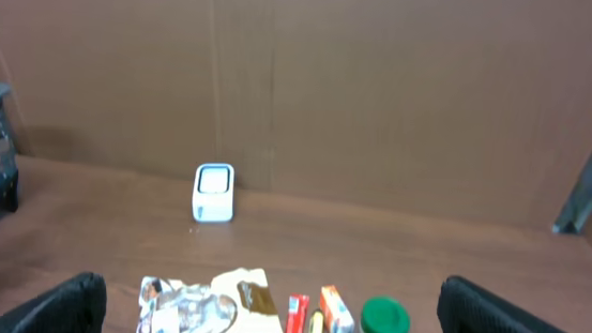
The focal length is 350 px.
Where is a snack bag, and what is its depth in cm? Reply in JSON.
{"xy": [197, 315], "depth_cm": 55.4}
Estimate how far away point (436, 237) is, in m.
0.77
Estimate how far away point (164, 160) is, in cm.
96.3
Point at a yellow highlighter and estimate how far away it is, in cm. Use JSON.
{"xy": [316, 316], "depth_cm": 55.8}
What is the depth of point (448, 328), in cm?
9.0
